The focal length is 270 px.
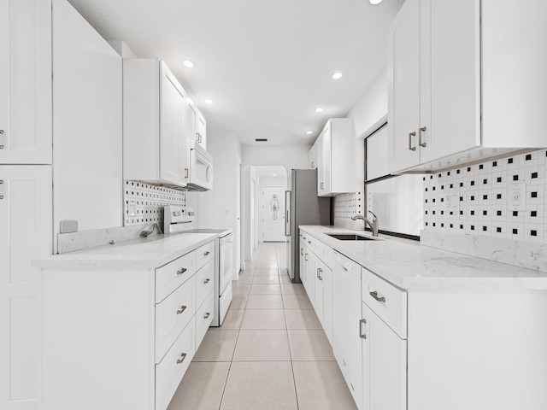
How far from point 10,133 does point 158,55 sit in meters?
1.38

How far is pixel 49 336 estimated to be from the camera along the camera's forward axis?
4.16ft

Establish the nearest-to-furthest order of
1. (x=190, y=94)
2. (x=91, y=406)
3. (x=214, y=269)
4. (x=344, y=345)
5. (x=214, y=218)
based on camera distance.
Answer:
(x=91, y=406) → (x=344, y=345) → (x=214, y=269) → (x=190, y=94) → (x=214, y=218)

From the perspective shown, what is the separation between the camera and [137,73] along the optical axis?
2.07 meters

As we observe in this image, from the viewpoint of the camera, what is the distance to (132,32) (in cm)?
203

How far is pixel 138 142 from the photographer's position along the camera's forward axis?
2.09m

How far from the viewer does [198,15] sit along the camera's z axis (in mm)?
1851

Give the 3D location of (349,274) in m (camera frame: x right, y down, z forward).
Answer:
(0.45, 0.41, 1.59)

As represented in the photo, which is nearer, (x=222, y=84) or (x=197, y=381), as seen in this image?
(x=197, y=381)

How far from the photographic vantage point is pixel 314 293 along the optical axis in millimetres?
2846

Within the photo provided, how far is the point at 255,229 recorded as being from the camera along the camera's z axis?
828cm

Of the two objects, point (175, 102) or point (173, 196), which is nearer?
point (175, 102)

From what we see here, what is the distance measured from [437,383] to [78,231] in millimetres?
1899

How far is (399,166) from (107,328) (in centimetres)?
177

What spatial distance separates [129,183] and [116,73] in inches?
32.5

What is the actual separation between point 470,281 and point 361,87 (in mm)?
2539

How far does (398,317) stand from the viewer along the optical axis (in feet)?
3.20

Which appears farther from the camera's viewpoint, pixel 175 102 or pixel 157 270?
pixel 175 102

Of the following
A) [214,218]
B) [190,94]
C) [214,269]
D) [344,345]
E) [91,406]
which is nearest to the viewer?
[91,406]

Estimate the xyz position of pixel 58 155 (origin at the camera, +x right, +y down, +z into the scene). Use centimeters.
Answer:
(-115, -27, 144)

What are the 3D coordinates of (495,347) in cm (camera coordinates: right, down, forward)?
(78, 50, 94)

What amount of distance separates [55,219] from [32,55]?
85 cm

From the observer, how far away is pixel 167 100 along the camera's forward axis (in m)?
2.23
